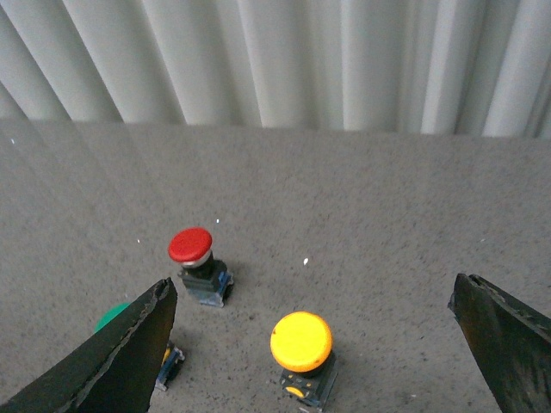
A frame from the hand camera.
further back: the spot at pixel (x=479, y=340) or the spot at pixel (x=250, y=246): the spot at pixel (x=250, y=246)
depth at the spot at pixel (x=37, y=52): 63 centimetres
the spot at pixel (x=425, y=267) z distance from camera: 33 centimetres
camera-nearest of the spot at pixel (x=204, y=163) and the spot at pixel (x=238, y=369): the spot at pixel (x=238, y=369)
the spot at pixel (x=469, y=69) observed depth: 45 centimetres
